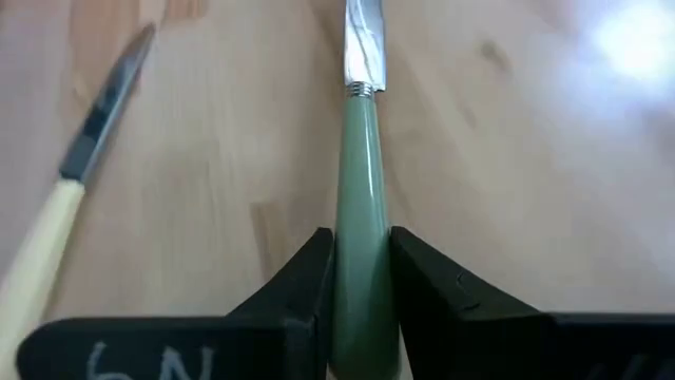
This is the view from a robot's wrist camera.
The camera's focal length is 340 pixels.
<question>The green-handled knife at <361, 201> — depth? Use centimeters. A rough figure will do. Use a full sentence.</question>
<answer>Looking through the camera, the green-handled knife at <361, 201> is about 11 centimeters away.</answer>
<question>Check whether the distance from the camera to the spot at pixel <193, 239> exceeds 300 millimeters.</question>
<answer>no</answer>
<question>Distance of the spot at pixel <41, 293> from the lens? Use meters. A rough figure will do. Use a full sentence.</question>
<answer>The camera sees the spot at pixel <41, 293> at a depth of 0.12 meters.</answer>
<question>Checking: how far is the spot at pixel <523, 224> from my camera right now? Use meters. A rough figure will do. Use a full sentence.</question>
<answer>The spot at pixel <523, 224> sits 0.12 meters from the camera.</answer>
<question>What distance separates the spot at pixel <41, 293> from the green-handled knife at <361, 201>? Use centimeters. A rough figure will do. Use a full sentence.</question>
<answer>Taking depth into account, the spot at pixel <41, 293> and the green-handled knife at <361, 201> are 12 centimeters apart.</answer>
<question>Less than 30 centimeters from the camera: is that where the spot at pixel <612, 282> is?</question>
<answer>yes</answer>
